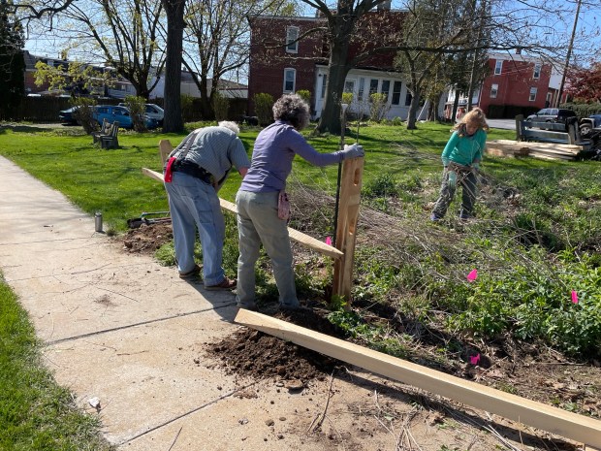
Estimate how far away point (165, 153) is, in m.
6.191
